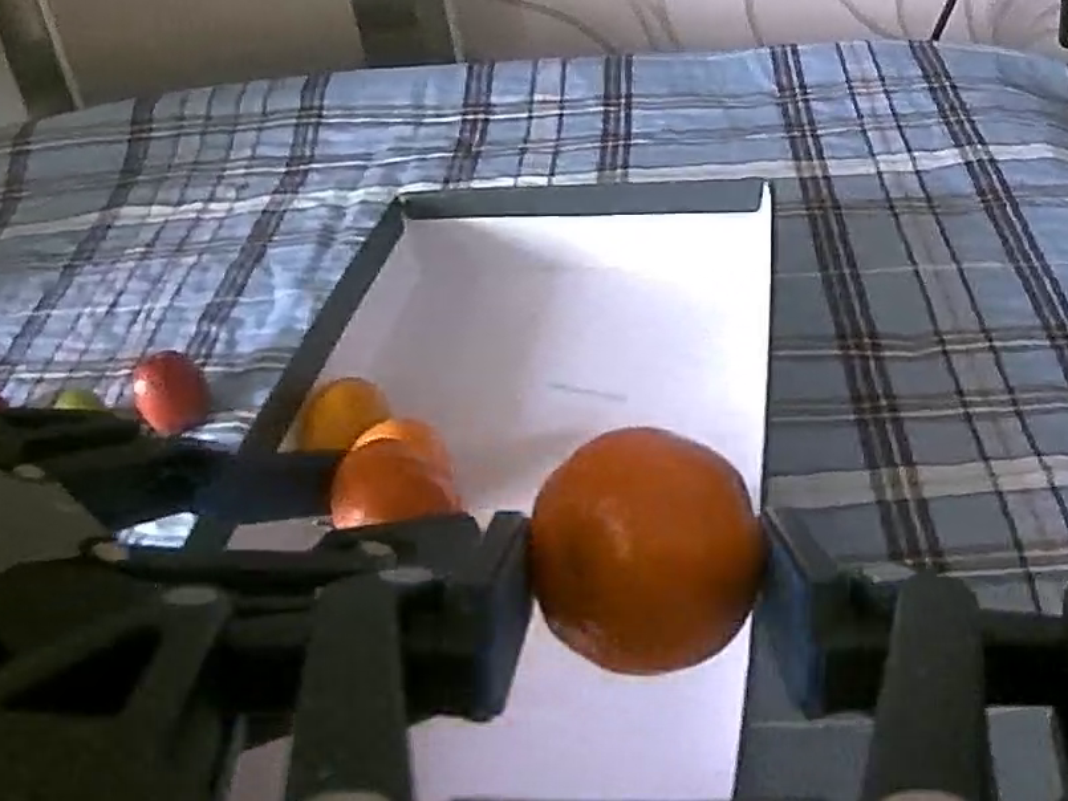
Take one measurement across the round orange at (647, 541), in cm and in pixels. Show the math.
Real size: about 3.4 cm
Edge pixels: (647, 429), (647, 673)
Size in the image = 673 - 429 = 244 px
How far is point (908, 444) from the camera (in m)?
0.337
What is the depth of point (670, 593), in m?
0.122
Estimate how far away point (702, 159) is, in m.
0.520
